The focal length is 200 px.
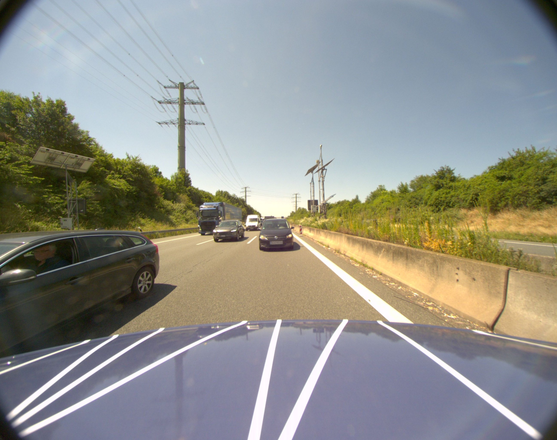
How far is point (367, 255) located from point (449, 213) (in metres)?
32.3

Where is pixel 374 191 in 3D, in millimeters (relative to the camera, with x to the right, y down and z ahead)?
(29931, -9739, 61524)

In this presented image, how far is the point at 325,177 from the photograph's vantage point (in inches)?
609

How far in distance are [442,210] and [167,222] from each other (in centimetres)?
4326

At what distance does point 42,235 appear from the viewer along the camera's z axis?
40.6ft

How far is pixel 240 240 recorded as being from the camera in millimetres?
16069

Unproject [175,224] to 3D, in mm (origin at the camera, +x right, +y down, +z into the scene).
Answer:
(-16406, 343, 30972)

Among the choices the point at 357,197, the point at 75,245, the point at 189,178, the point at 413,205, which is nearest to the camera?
the point at 75,245

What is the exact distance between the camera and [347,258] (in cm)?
744

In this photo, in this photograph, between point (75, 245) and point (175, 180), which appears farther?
point (175, 180)

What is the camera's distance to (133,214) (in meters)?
25.2

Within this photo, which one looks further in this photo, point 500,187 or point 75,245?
point 500,187

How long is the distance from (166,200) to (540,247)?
46165 millimetres

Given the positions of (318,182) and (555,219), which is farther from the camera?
(555,219)

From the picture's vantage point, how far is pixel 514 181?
23.0 m

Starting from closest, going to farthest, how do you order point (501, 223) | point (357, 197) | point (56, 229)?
point (56, 229) < point (501, 223) < point (357, 197)

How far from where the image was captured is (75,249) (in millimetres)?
2891

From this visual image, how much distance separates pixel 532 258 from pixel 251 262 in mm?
12106

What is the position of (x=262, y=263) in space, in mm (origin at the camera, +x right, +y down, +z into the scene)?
(-663, 1591, 7476)

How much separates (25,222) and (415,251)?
22.2m

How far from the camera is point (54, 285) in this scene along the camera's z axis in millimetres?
2515

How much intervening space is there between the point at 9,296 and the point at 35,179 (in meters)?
21.1

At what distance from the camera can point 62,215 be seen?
1604 cm
